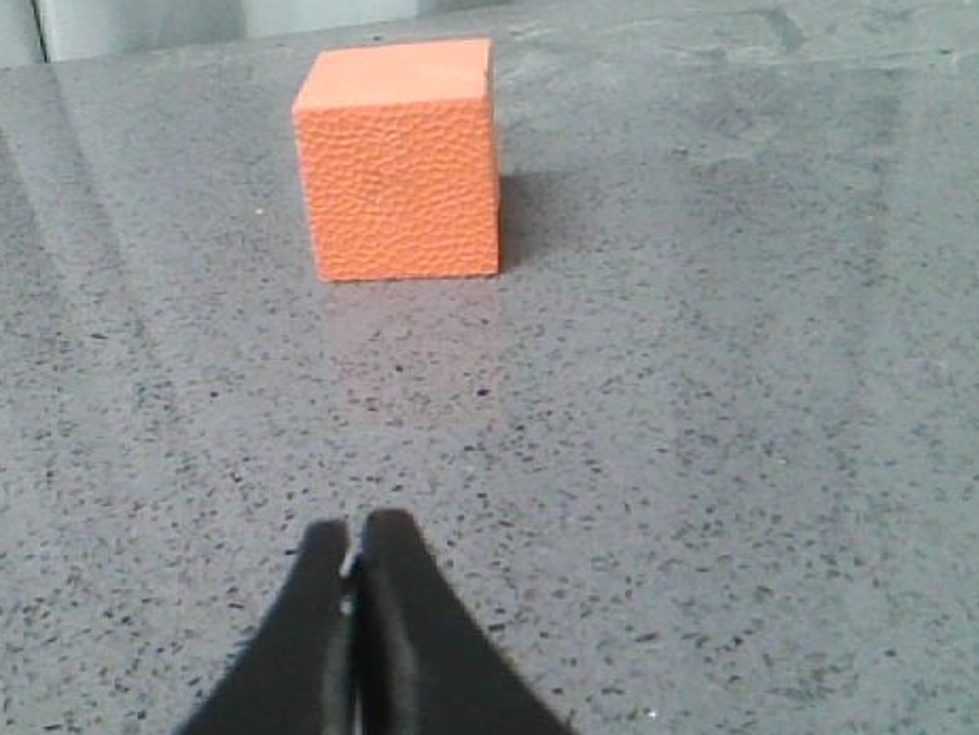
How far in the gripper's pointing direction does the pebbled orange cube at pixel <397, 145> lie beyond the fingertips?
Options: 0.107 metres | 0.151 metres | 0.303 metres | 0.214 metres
0.214 metres
